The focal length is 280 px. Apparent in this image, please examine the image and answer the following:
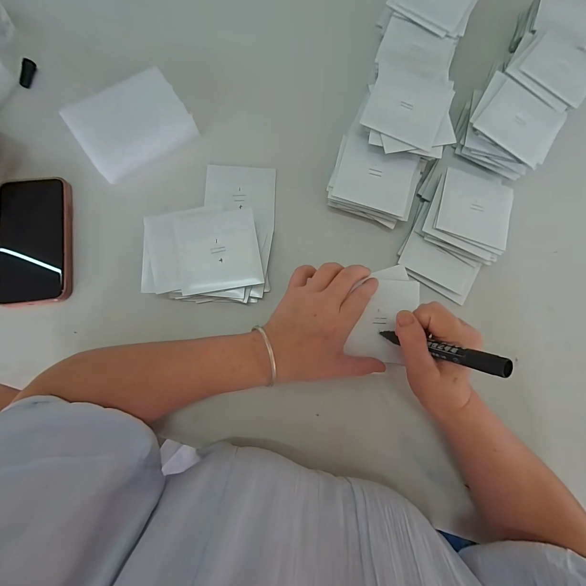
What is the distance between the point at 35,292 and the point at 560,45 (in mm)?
757

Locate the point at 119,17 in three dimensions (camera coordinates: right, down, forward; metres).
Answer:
(-0.261, -0.413, 0.424)

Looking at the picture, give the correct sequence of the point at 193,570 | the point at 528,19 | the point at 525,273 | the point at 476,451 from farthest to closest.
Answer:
the point at 528,19 → the point at 525,273 → the point at 476,451 → the point at 193,570

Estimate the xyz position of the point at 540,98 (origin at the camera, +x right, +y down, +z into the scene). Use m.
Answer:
(0.316, -0.249, 0.360)

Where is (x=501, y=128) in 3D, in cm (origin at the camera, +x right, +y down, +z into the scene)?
(25.8, -20.4, 35.0)

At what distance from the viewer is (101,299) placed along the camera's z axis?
329 millimetres

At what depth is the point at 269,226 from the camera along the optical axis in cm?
34.9

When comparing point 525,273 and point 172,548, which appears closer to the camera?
point 172,548

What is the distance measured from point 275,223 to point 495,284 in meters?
0.30

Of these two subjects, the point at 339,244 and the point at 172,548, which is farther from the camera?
the point at 339,244

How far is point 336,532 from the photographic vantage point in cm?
21.8

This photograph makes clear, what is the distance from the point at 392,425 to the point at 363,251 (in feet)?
0.71

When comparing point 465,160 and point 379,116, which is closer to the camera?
point 379,116

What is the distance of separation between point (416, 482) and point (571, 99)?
50.9 centimetres

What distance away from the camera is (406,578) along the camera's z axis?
0.20m

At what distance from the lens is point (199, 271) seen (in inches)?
12.19

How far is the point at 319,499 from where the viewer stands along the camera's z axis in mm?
240

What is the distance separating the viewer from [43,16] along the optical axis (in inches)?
14.45

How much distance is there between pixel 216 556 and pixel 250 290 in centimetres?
22.4

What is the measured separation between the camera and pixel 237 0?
54.2 centimetres

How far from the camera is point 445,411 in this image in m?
0.27

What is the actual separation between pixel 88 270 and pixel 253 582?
343mm

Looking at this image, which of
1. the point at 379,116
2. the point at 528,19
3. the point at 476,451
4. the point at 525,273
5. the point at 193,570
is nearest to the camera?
the point at 193,570
